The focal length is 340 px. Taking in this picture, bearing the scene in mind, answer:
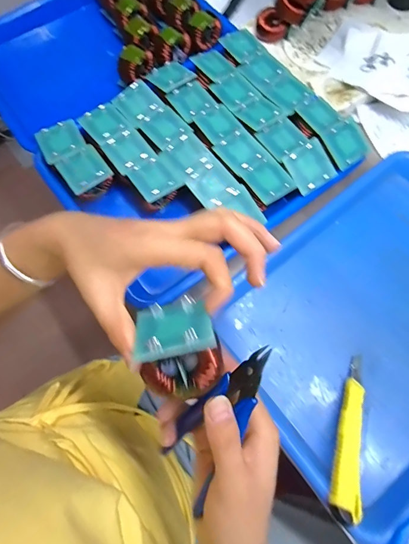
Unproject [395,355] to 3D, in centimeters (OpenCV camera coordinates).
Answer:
(19.0, 8.2, 33.3)

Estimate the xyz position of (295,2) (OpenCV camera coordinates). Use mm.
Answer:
(116, -345, 411)

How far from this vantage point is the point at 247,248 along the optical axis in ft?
0.641

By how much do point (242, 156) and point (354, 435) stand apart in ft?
0.955

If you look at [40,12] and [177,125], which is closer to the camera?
[177,125]

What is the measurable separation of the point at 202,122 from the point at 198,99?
0.118 feet

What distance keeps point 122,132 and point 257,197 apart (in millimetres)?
172

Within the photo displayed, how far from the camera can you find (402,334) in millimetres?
340

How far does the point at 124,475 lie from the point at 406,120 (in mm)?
542

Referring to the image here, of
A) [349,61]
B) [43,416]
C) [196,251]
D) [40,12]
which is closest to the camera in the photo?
[196,251]

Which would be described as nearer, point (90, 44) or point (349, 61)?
point (349, 61)

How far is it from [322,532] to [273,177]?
401 mm

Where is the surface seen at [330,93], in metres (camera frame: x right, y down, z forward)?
(0.161, -0.229, 0.417)

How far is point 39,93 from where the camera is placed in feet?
1.785

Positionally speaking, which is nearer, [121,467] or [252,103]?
[121,467]

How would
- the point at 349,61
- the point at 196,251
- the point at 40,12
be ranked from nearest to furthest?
the point at 196,251 < the point at 349,61 < the point at 40,12

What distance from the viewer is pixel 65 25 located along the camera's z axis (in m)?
0.522

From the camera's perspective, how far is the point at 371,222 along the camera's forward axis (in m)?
0.382

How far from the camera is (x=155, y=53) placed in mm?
436

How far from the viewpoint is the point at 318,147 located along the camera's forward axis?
1.160 ft

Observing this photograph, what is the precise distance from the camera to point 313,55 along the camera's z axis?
1.460 ft

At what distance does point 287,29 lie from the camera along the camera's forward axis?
1.433 feet

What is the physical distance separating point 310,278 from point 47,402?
309mm
